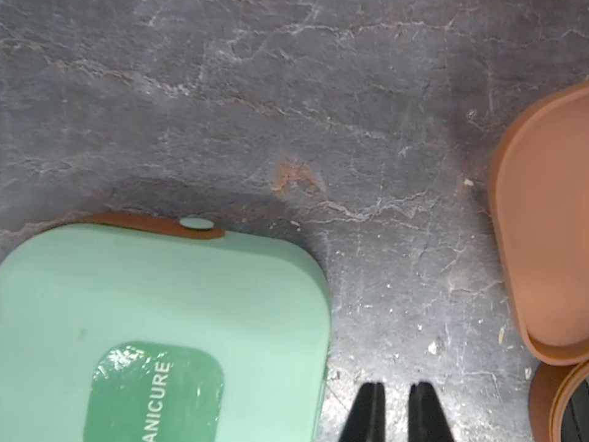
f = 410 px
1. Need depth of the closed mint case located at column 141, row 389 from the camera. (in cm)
15.4 centimeters
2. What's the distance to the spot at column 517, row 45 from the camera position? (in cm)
15.5 centimeters
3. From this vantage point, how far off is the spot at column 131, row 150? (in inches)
6.8 inches
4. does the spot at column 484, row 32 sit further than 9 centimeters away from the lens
yes
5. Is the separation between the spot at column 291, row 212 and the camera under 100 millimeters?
no
